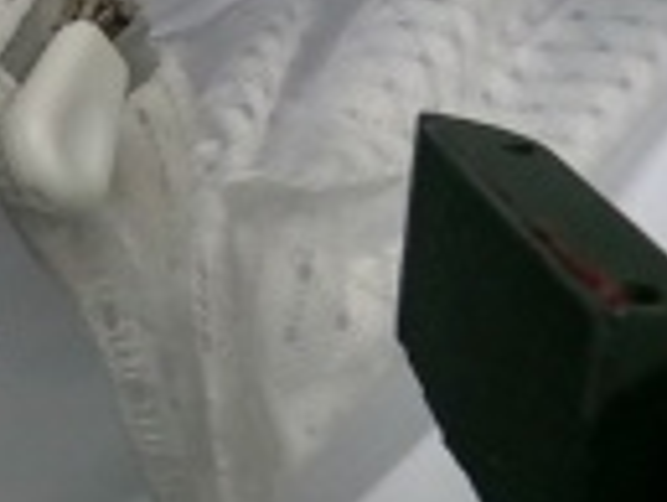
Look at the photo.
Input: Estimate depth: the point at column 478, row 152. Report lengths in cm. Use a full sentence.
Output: In camera coordinates, the point at column 478, row 152 has a depth of 9.4 cm.
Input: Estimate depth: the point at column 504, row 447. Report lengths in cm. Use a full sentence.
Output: In camera coordinates, the point at column 504, row 447 has a depth of 8.6 cm.
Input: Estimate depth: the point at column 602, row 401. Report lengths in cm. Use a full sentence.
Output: In camera coordinates, the point at column 602, row 401 has a depth of 7.5 cm.
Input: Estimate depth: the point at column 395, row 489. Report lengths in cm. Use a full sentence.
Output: In camera coordinates, the point at column 395, row 489 has a depth of 16.3 cm.
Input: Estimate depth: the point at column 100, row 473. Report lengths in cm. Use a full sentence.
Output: In camera coordinates, the point at column 100, row 473 has a depth of 15.3 cm.
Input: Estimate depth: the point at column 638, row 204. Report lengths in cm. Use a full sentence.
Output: In camera coordinates, the point at column 638, row 204 has a depth of 18.4 cm.
